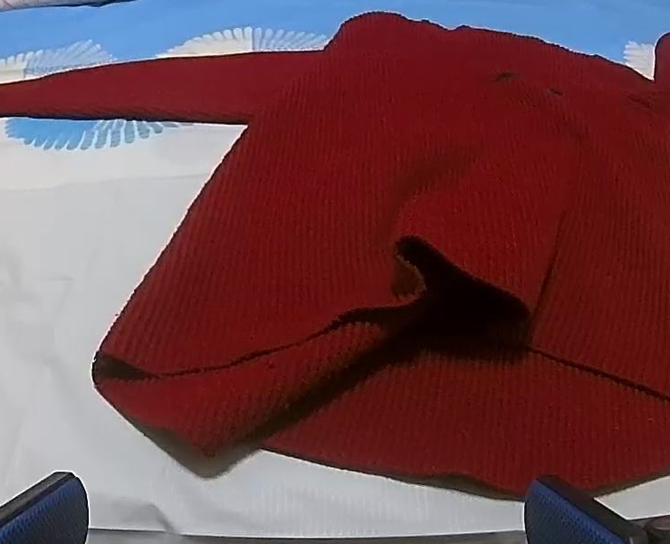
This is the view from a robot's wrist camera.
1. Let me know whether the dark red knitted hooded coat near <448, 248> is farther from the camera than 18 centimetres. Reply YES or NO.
YES
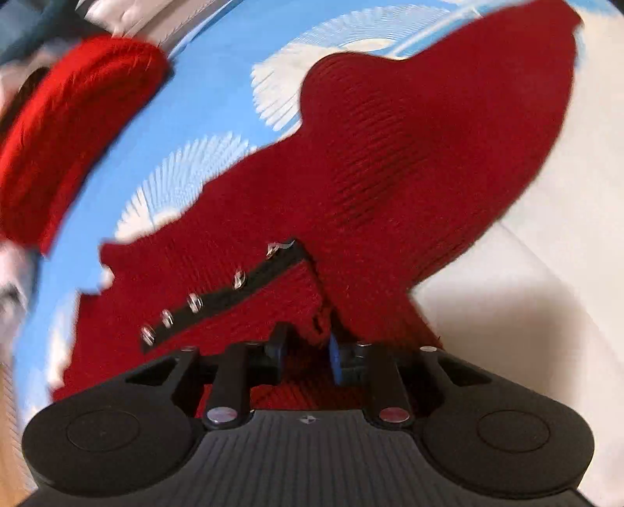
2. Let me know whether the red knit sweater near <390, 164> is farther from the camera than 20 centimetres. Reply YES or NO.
NO
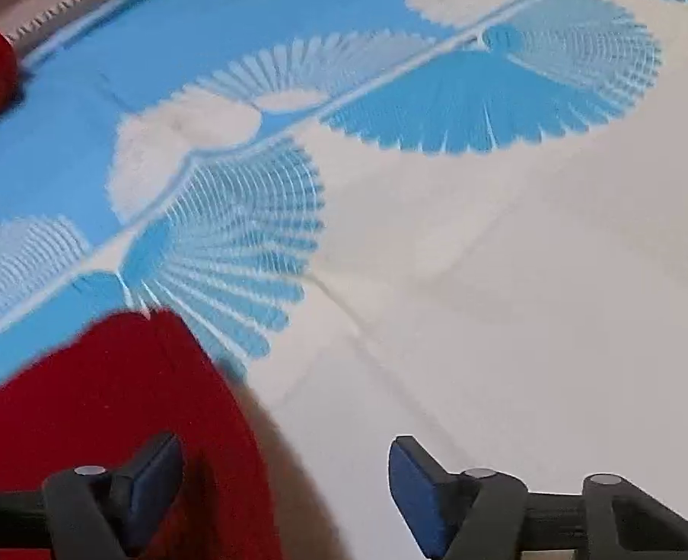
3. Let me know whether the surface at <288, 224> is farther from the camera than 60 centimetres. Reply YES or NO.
NO
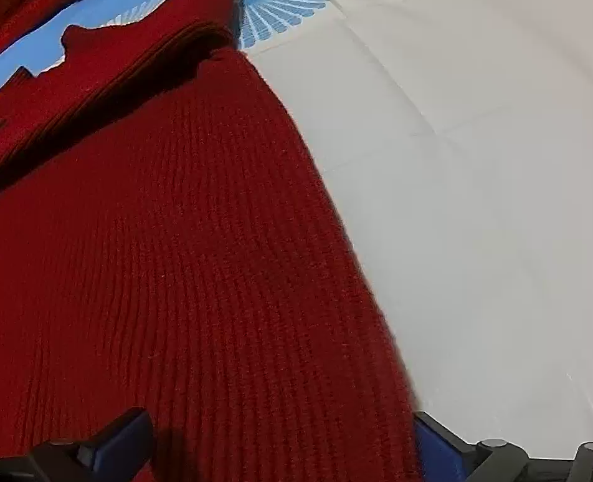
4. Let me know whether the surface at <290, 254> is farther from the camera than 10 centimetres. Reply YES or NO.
YES
